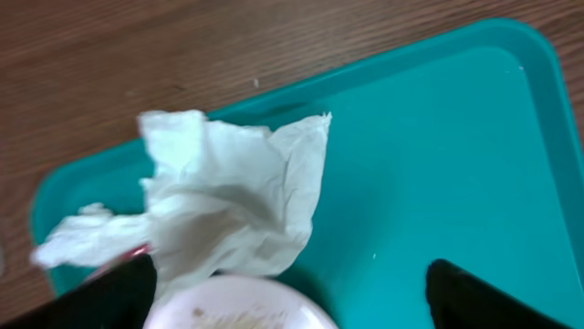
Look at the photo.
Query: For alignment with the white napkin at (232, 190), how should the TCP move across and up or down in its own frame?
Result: It's 4.5 cm to the left and 4.2 cm down in the gripper's frame.
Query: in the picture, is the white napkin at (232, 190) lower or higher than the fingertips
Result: The white napkin at (232, 190) is higher in the picture.
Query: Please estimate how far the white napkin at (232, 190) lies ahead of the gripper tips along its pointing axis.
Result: Around 12.0 cm forward.
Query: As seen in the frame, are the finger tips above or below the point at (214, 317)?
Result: In the frame, the finger tips are above the point at (214, 317).
